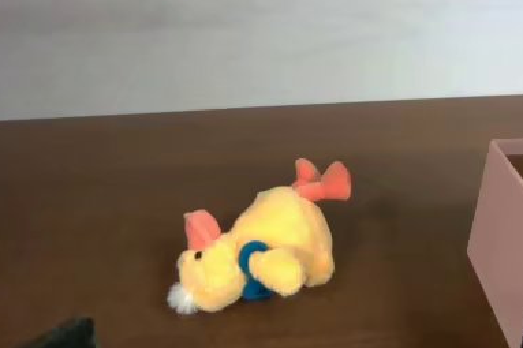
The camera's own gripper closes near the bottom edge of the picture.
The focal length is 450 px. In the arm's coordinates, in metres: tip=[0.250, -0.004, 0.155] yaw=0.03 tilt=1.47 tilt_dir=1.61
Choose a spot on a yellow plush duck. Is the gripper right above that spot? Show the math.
Yellow plush duck: at (251, 262)
Where the gripper would land: below the image
Gap right in the image ≈ -0.046 m
Gap up in the image ≈ 0.159 m
Image right, in the arm's axes = (cos(yaw), sin(yaw)) = (cos(0.03), sin(0.03)) = (1.000, 0.030)
Image up, in the arm's axes = (-sin(yaw), cos(yaw)) = (-0.030, 1.000)
Move = gap right × image right + gap up × image up = -0.046 × (1.000, 0.030) + 0.159 × (-0.030, 1.000) = (-0.051, 0.158) m
Target = tip + move = (0.250, -0.004) + (-0.051, 0.158) = (0.199, 0.154) m
Length of the move = √((-0.051)² + 0.158²) = 0.166 m
Lined up (within 0.02 m)? 0.166 ≥ 0.02, so no
